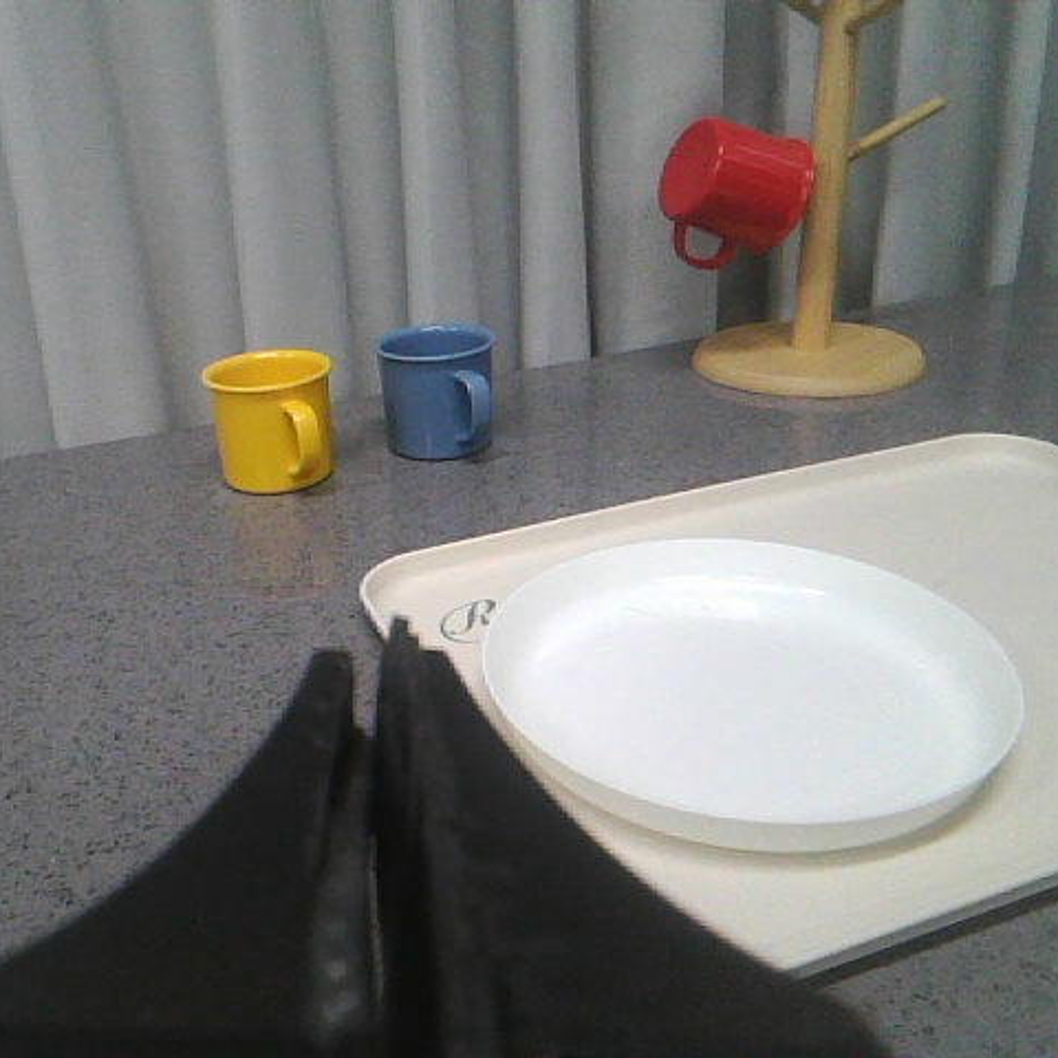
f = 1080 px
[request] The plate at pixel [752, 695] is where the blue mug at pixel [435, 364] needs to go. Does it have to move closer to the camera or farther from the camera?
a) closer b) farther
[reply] a
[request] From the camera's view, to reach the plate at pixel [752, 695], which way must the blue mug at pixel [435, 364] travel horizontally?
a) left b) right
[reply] b
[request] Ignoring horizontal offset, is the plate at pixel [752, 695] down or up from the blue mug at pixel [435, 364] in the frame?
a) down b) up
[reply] a
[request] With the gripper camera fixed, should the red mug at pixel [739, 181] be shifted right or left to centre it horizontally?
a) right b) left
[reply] b
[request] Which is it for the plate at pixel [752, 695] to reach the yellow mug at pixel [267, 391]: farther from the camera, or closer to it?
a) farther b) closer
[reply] a
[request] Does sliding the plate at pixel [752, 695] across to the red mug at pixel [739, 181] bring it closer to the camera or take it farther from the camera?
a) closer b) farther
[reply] b
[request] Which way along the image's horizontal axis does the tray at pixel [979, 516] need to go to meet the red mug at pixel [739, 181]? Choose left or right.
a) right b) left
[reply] b
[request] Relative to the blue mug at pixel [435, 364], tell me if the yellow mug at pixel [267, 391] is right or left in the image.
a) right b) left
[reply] b
